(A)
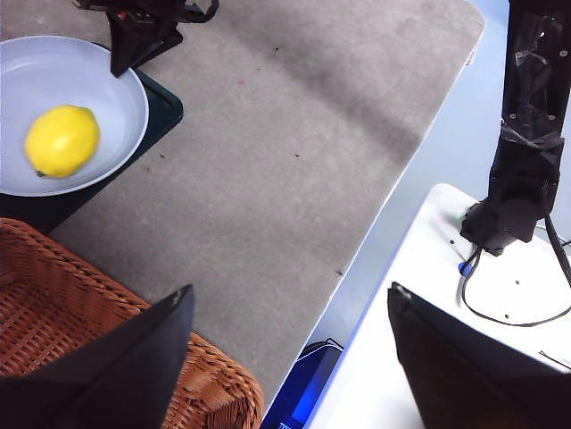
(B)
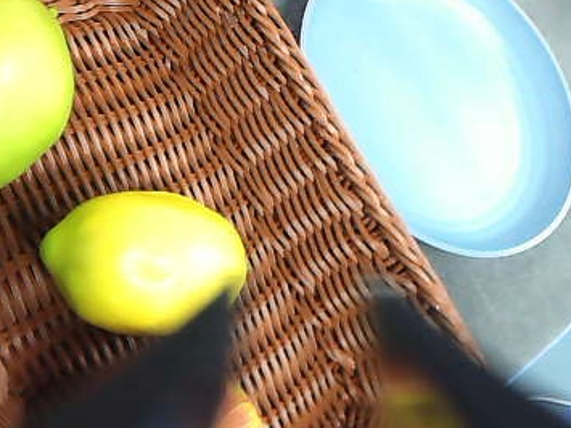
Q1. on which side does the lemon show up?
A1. Left.

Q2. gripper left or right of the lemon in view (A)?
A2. Right.

